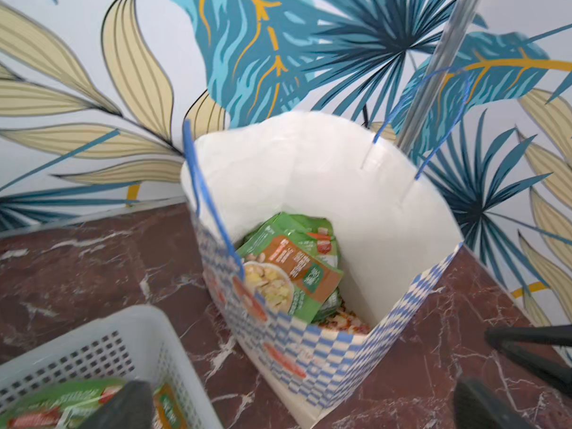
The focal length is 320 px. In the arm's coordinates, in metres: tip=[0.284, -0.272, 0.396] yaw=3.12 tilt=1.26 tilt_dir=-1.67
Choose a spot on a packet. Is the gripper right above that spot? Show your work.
Packet: at (288, 273)
Going straight down, the gripper lands: below the image
Gap right in the image: about 0.048 m
Gap up in the image: about 0.244 m
Image right, in the arm's axes = (cos(yaw), sin(yaw)) = (cos(3.12), sin(3.12)) = (-1.000, 0.022)
Image up, in the arm's axes = (-sin(yaw), cos(yaw)) = (-0.022, -1.000)
Move = gap right * image right + gap up * image up = 0.048 * (-1.000, 0.022) + 0.244 * (-0.022, -1.000) = (-0.053, -0.243) m
Goal = tip + move = (0.284, -0.272) + (-0.053, -0.243) = (0.231, -0.515) m
Length of the move = sqrt((-0.053)^2 + (-0.243)^2) = 0.249 m
Lined up (within 0.02 m)? 0.249 >= 0.02, so no
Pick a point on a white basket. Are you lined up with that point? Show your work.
White basket: at (143, 346)
Going straight down, the gripper lands: below the image
Gap right in the image: about -0.129 m
Gap up in the image: about 0.139 m
Image right, in the arm's axes = (cos(yaw), sin(yaw)) = (cos(3.12), sin(3.12)) = (-1.000, 0.022)
Image up, in the arm's axes = (-sin(yaw), cos(yaw)) = (-0.022, -1.000)
Move = gap right * image right + gap up * image up = -0.129 * (-1.000, 0.022) + 0.139 * (-0.022, -1.000) = (0.126, -0.142) m
Goal = tip + move = (0.284, -0.272) + (0.126, -0.142) = (0.410, -0.414) m
Length of the move = sqrt(0.126^2 + (-0.142)^2) = 0.190 m
Lined up (within 0.02 m)? 0.190 >= 0.02, so no
